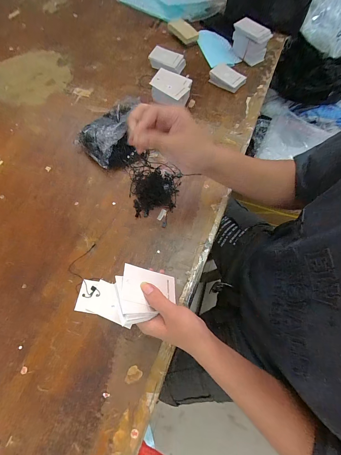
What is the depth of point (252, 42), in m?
0.582
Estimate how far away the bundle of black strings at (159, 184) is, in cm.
45.1
